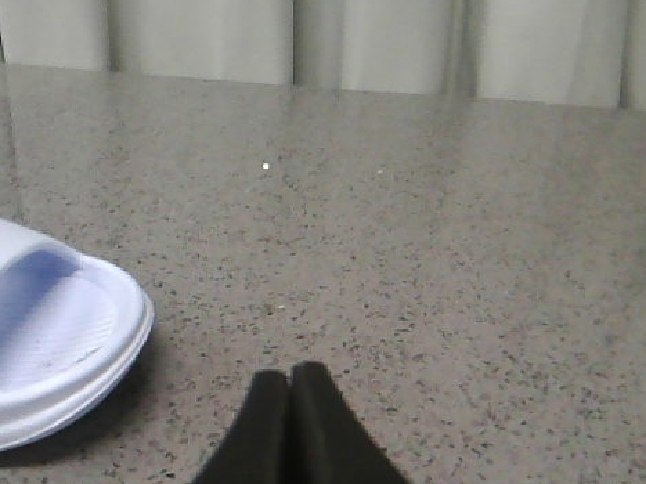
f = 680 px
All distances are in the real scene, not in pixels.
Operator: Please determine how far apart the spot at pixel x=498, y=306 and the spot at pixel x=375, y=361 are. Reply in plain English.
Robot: It's about 2.9 inches.
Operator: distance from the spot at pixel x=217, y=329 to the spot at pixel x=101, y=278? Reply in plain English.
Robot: My estimate is 2.0 inches.
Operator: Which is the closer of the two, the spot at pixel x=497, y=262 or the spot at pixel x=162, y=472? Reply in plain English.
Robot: The spot at pixel x=162, y=472.
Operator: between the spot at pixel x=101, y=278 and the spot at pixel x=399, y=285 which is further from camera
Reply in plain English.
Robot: The more distant is the spot at pixel x=399, y=285.
